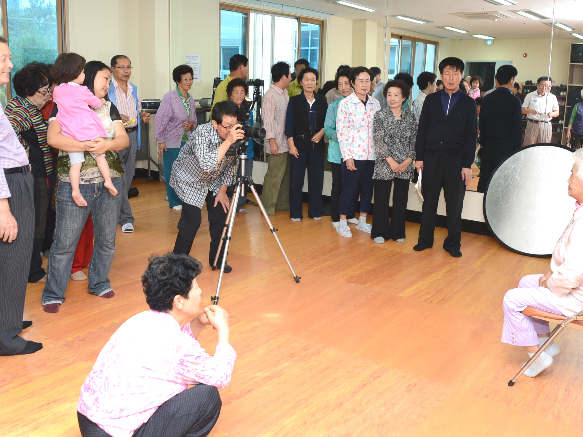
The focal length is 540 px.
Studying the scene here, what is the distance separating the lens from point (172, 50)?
23.7 feet

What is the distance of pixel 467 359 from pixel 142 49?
6122 mm

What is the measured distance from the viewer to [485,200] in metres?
5.01

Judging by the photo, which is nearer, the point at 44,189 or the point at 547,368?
the point at 547,368

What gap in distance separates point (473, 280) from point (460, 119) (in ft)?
4.45

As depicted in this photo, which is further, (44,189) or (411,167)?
(411,167)

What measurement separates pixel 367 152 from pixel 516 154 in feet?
4.38

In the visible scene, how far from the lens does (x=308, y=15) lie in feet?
22.3

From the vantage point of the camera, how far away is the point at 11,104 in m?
3.39

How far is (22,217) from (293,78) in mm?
4454

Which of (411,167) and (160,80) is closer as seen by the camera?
(411,167)

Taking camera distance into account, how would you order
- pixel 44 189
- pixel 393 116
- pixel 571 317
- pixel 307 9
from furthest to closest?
pixel 307 9, pixel 393 116, pixel 44 189, pixel 571 317

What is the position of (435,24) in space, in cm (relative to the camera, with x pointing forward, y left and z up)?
(564, -152, 204)

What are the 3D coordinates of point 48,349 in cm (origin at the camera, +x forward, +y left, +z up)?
(286, 130, -70)

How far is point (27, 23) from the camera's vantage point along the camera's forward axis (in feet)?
20.5

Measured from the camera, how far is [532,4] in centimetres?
482

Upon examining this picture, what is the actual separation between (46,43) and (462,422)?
627 centimetres

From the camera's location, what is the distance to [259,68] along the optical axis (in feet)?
22.8

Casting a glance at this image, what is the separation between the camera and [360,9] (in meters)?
6.14

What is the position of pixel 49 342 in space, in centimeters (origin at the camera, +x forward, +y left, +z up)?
(294, 133, -68)

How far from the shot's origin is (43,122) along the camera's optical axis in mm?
3512

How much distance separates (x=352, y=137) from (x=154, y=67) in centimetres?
349

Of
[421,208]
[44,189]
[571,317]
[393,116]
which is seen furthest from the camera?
[421,208]
